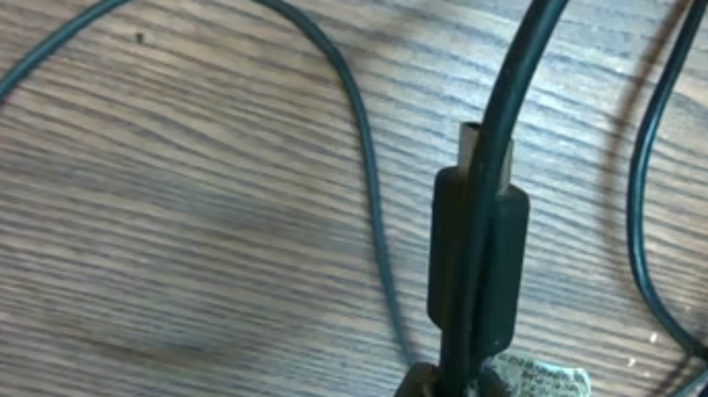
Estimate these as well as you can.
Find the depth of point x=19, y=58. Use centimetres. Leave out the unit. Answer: 20.3
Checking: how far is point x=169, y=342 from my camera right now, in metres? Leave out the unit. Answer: 0.210
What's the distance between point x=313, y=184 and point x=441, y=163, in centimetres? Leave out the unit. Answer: 3.9
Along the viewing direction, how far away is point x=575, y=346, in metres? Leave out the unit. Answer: 0.208
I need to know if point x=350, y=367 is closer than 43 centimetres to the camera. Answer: Yes.
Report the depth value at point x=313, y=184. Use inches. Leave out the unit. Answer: 8.1
